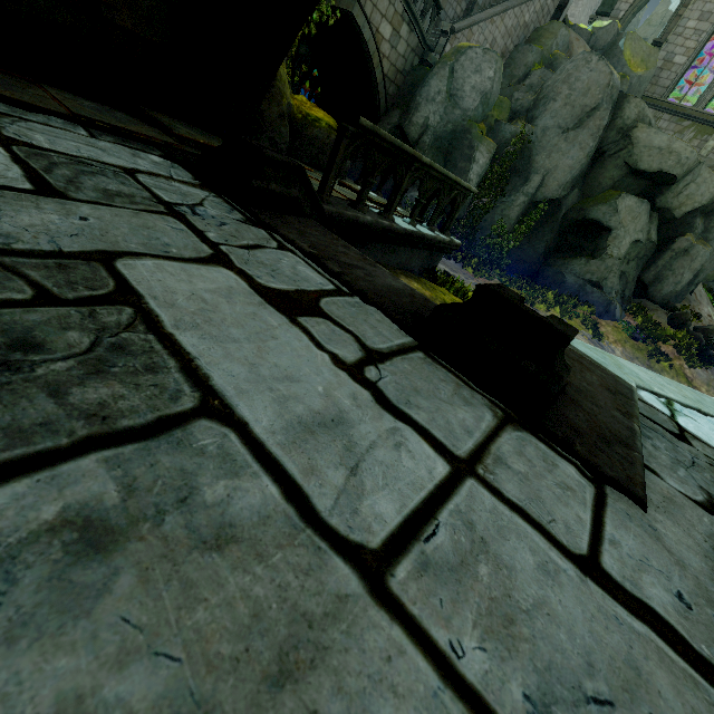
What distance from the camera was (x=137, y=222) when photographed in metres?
1.67

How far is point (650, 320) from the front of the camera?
571 inches

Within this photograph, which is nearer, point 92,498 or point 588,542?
point 92,498

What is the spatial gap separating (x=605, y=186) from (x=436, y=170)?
13088 mm

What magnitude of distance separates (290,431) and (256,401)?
13cm

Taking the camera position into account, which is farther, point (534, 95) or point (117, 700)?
point (534, 95)

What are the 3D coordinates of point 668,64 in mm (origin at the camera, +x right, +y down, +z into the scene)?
(19734, -18534, 22594)

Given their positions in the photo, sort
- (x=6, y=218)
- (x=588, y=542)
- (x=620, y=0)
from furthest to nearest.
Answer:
(x=620, y=0)
(x=6, y=218)
(x=588, y=542)

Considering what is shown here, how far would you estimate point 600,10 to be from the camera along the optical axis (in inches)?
938

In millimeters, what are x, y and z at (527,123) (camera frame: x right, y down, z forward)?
(6728, -9242, 14117)

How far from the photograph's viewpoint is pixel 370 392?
4.28 ft

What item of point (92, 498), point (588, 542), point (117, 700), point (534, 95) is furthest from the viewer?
point (534, 95)

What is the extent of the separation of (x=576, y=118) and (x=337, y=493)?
1814 cm

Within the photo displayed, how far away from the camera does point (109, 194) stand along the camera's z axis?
5.88 ft

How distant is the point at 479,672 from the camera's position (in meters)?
0.67

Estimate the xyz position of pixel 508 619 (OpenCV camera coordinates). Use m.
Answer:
(0.34, 0.59, 0.80)

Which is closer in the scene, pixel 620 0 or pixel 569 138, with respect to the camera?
pixel 569 138

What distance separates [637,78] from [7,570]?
3228 centimetres

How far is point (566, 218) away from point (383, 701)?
17.7m

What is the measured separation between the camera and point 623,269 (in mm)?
14992

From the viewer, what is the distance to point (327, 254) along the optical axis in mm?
2389

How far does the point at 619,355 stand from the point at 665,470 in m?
12.9

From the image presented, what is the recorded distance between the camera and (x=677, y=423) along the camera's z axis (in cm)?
273
